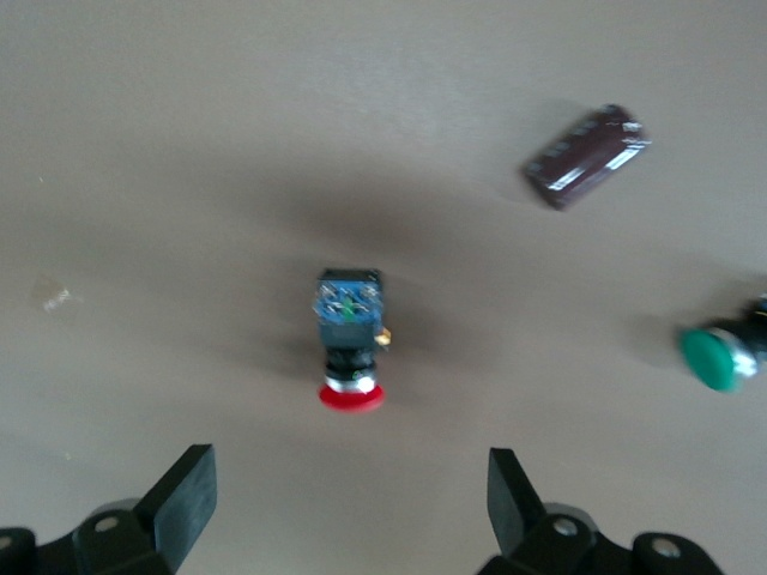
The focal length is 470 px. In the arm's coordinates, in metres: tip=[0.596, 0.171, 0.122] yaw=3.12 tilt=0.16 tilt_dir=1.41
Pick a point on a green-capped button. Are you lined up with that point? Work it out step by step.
Green-capped button: at (717, 357)
Where the gripper would land: (369, 347)
Offset right in the image ≈ 0.195 m
Offset up in the image ≈ -0.007 m
Image right, in the arm's axes = (cos(yaw), sin(yaw)) = (cos(3.12), sin(3.12)) = (-1.000, 0.022)
Image up, in the arm's axes = (-sin(yaw), cos(yaw)) = (-0.022, -1.000)
Move = offset right · image right + offset up · image up = 0.195 · (-1.000, 0.022) + (-0.007) · (-0.022, -1.000) = (-0.195, 0.011) m
Goal = tip + move = (0.596, 0.171) + (-0.195, 0.011) = (0.401, 0.182) m
Distance to move = √((-0.195)² + 0.011²) = 0.195 m
Lined up (within 0.02 m)? 0.195 ≥ 0.02, so no
